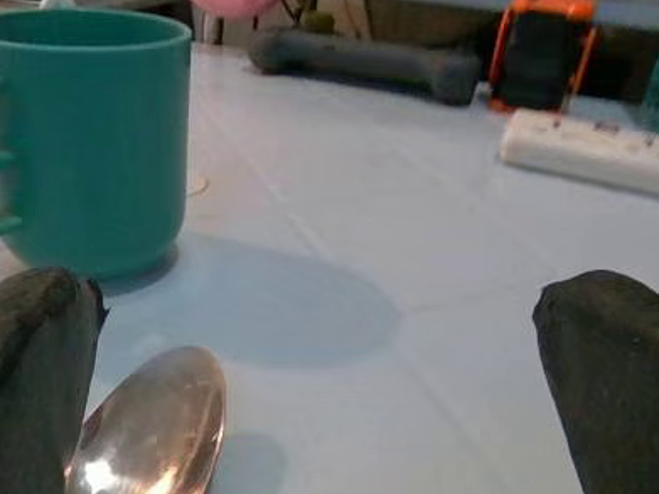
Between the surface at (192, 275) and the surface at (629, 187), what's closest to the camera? surface at (192, 275)
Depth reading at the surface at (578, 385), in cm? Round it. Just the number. 9
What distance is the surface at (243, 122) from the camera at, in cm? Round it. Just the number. 47
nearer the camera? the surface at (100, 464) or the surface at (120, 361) surface at (100, 464)
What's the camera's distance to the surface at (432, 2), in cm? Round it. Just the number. 63
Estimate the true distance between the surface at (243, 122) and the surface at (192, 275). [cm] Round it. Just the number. 22
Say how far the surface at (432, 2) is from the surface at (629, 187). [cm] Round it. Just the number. 29
